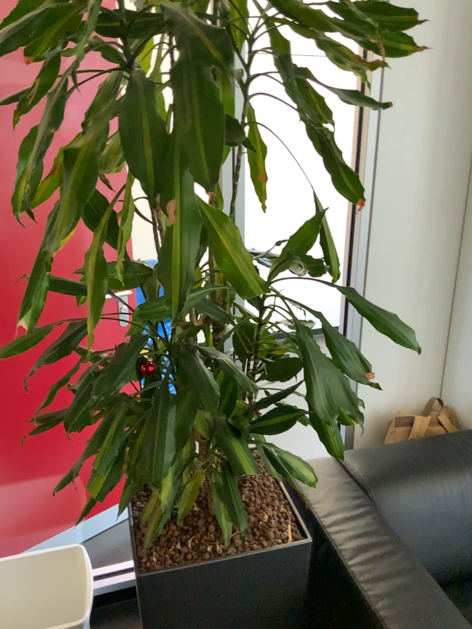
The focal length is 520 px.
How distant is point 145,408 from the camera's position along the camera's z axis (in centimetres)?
105

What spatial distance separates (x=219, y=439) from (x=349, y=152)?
1.17m

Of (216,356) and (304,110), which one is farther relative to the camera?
(216,356)

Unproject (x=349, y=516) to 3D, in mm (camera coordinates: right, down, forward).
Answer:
(296, 541, 1354)

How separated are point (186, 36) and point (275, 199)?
3.42m

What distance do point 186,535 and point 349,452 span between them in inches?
27.7

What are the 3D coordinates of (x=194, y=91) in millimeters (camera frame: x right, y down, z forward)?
(-50, -268, 646)

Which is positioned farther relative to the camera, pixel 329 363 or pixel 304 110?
pixel 329 363

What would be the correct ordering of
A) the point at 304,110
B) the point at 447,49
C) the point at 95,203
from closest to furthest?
1. the point at 95,203
2. the point at 304,110
3. the point at 447,49

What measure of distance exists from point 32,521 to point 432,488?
4.78 ft

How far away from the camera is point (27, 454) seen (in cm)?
197

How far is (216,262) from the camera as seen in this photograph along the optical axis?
875 mm

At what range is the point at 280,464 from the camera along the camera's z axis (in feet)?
3.39

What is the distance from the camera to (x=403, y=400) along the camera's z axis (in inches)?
78.2

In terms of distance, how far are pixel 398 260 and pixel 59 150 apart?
1.34m

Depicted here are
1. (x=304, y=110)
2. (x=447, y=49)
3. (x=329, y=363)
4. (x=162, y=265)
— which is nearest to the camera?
(x=162, y=265)

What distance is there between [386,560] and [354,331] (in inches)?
32.2

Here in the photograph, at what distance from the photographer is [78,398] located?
3.09 ft

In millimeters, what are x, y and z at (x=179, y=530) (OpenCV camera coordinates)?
(-123, 495, 1158)

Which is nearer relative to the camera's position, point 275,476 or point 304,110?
point 304,110

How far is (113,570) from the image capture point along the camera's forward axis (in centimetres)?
187

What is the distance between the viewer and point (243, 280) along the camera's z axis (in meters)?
0.84

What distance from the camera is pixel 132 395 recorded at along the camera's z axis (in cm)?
106
